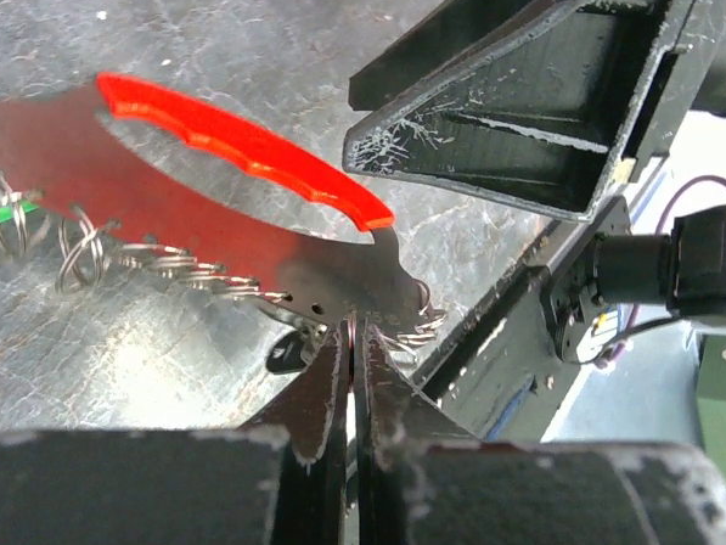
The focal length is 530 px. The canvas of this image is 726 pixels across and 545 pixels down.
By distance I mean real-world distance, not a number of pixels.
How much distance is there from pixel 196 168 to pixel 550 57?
0.14 m

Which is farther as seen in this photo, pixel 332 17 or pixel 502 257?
pixel 502 257

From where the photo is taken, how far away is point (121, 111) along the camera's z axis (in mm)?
179

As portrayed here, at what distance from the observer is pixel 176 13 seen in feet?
0.67

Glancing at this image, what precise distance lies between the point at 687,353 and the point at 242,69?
0.76m

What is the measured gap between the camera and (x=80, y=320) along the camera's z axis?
7.09 inches

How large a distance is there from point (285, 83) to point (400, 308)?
0.14 metres

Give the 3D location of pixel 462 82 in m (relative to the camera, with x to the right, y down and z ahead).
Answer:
(0.029, -0.056, 0.154)

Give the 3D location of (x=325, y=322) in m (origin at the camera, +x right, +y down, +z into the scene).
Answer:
(-0.011, 0.015, 0.160)

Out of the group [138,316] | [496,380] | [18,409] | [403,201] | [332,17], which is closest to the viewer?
[18,409]

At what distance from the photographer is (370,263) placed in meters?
0.16

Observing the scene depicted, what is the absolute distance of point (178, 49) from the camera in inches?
8.04

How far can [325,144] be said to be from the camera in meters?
0.26

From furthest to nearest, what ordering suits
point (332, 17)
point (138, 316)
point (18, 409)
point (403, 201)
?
point (403, 201) > point (332, 17) > point (138, 316) > point (18, 409)

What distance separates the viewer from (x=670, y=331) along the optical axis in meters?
0.68

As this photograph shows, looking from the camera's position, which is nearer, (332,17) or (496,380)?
(332,17)

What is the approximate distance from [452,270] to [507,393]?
11.2 centimetres

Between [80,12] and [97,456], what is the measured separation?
195mm

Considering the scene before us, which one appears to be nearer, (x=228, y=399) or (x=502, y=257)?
(x=228, y=399)

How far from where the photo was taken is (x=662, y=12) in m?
0.13

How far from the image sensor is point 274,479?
0.108ft

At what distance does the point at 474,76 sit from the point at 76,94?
0.13 metres

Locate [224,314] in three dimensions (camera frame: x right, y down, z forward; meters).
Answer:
(-0.058, 0.018, 0.221)
